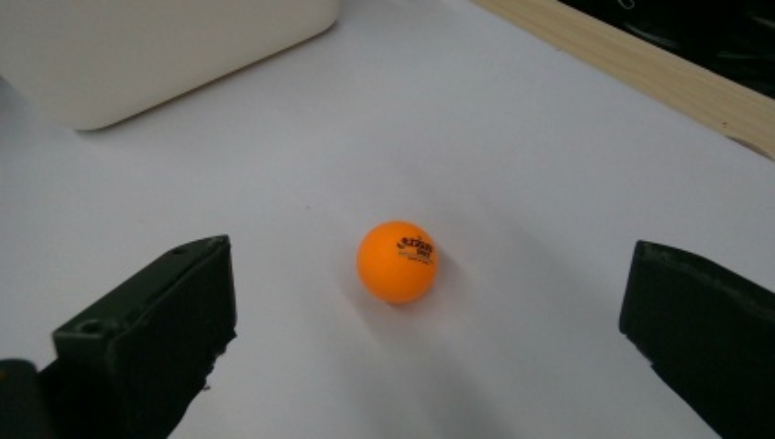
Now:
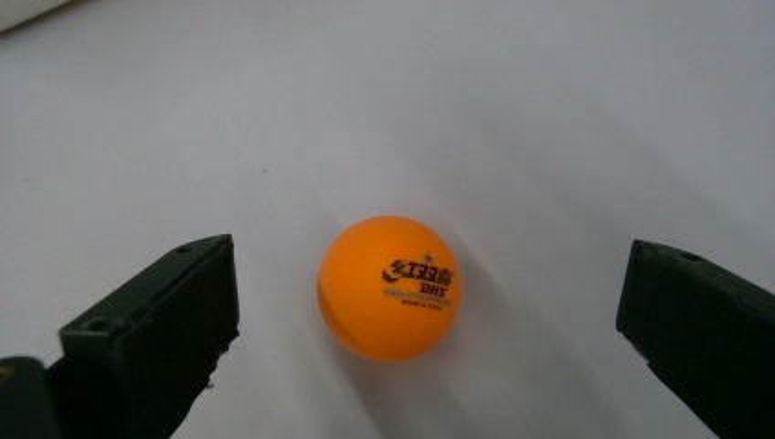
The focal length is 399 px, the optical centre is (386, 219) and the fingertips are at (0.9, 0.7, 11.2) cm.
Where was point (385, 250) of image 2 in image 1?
[397, 233]
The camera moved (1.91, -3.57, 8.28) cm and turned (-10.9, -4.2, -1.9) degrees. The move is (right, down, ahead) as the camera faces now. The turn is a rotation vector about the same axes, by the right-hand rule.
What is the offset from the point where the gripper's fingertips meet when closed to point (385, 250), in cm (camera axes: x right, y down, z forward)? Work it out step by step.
Same point in image 1: (397, 233)
Lens distortion: small
Without the rotation = (397, 233) rotated by (10.9, 4.2, 1.9) degrees = (428, 157)
Disparity in y = 157 − 250 = -93 px
Pixels from centre = 157 − 219 = -62 px
Depth = (focal length × move down − pixels from centre × move ahead) ÷ disparity = (399 × (-3.57) − (-62) × 8.28) ÷ (-93) = (-1424.43 − (-513.36)) ÷ (-93) = -911.07 ÷ (-93) = 9.8 cm
Right of the camera = (x − centre x) × depth ÷ focal length = (385 − 386) × 9.8 ÷ 399 = 0.0 cm
Down from the camera = (y − centre y) × depth ÷ focal length = (250 − 219) × 9.8 ÷ 399 = 0.8 cm
Offset = (right, down, depth) − fingertips = (0.0, 0.8, 9.8) − (0.9, 0.7, 11.2) = (-0.9, 0.1, -1.4) cm
If I closed now, would that point be between the fingertips? yes
